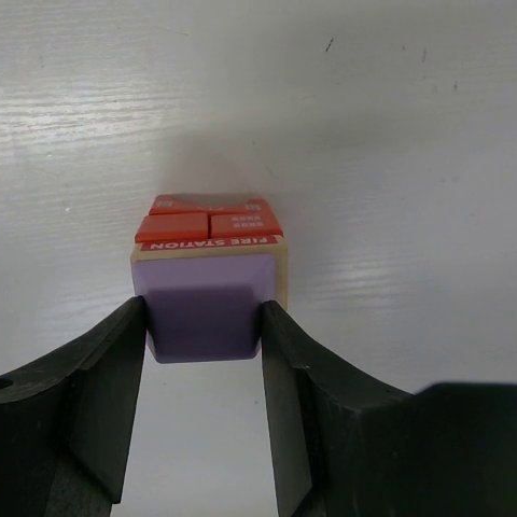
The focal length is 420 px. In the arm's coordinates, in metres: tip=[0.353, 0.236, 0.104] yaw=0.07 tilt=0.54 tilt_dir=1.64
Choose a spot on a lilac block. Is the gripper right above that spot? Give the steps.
Lilac block: pixel (204, 301)
Spot straight below the gripper: (203, 309)
Offset right in the picture: about 0.000 m
Offset up in the picture: about 0.007 m
Picture right, in the arm's axes = (cos(yaw), sin(yaw)) = (cos(0.07), sin(0.07)) = (0.998, 0.070)
Picture up, in the arm's axes = (-sin(yaw), cos(yaw)) = (-0.070, 0.998)
Move = offset right * picture right + offset up * picture up = 0.000 * (0.998, 0.070) + 0.007 * (-0.070, 0.998) = (0.000, 0.007) m
New position = tip + move = (0.353, 0.236) + (0.000, 0.007) = (0.353, 0.243) m
Distance to move = sqrt(0.000^2 + 0.007^2) = 0.007 m
Lined up (within 0.02 m)? 0.007 < 0.02, so yes
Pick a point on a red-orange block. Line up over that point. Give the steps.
Red-orange block: pixel (175, 226)
Spot straight below the gripper: (203, 309)
Offset right in the picture: about -0.014 m
Offset up in the picture: about 0.021 m
Picture right, in the arm's axes = (cos(yaw), sin(yaw)) = (cos(0.07), sin(0.07)) = (0.998, 0.070)
Picture up, in the arm's axes = (-sin(yaw), cos(yaw)) = (-0.070, 0.998)
Move = offset right * picture right + offset up * picture up = -0.014 * (0.998, 0.070) + 0.021 * (-0.070, 0.998) = (-0.015, 0.020) m
New position = tip + move = (0.353, 0.236) + (-0.015, 0.020) = (0.338, 0.256) m
Distance to move = sqrt((-0.015)^2 + 0.020^2) = 0.025 m
Already lined up (within 0.02 m)? 0.025 >= 0.02, so no
